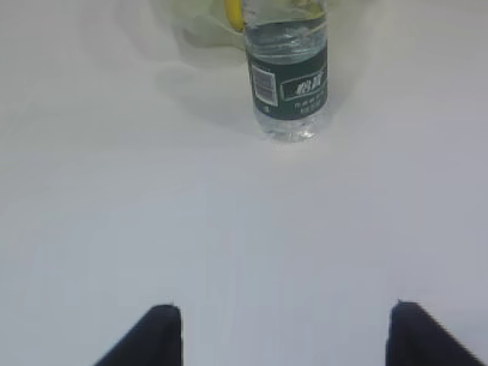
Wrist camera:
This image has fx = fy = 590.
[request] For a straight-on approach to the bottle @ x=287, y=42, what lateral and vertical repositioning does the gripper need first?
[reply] 0.5 cm right, then 2.4 cm up
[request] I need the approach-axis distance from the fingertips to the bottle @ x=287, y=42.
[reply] approximately 30.7 cm
